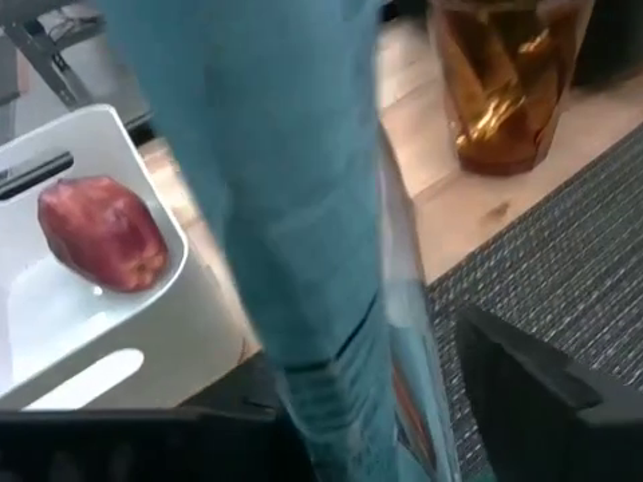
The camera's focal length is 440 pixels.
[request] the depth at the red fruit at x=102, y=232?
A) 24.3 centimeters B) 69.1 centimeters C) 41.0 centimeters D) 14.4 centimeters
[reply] A
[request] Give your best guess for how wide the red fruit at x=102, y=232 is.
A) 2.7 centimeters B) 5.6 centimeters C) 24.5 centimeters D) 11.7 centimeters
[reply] B
